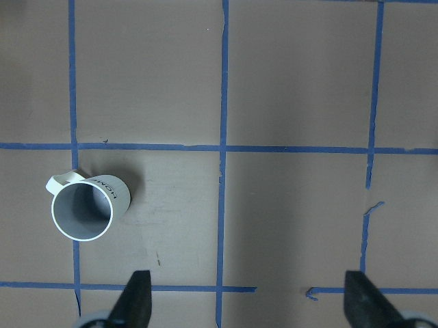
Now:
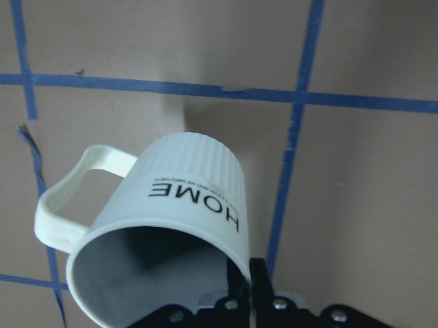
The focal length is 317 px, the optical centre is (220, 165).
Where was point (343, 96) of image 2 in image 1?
[244, 146]
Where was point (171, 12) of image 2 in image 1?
[156, 110]
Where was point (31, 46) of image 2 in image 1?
[79, 129]
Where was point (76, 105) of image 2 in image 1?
[102, 159]
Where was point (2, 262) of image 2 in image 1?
[35, 271]
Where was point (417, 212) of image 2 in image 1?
[293, 206]
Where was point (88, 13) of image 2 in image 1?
[113, 111]
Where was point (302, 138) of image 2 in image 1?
[227, 169]
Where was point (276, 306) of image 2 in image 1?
on the gripper
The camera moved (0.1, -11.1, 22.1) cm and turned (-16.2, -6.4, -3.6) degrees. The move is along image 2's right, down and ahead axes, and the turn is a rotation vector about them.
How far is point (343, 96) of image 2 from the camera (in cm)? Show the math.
Match in image 1: (244, 146)
Lens distortion: small
With the camera's turn undone = (244, 146) rotated by (16.2, 6.4, 3.6) degrees = (287, 54)
Shift in x = 287 - 343 = -56 px
Pixels from centre = 287 - 220 = 67 px
Depth = (focal length * move right - pixels from centre * move ahead) / shift = (317 * 0.1 - 67 * 22.1) / (-56) = (31.7 - 1480.7) / (-56) = -1449 / (-56) = 25.9 cm
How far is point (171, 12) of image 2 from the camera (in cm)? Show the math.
Match in image 1: (156, 110)
Lens distortion: small
With the camera's turn undone = (156, 110) rotated by (16.2, 6.4, 3.6) degrees = (195, 9)
Shift in x = 195 - 171 = 24 px
Pixels from centre = 195 - 220 = -25 px
Depth = (focal length * move right - pixels from centre * move ahead) / shift = (317 * 0.1 - (-25) * 22.1) / 24 = (31.7 - (-552.5)) / 24 = 584.2 / 24 = 24.3 cm
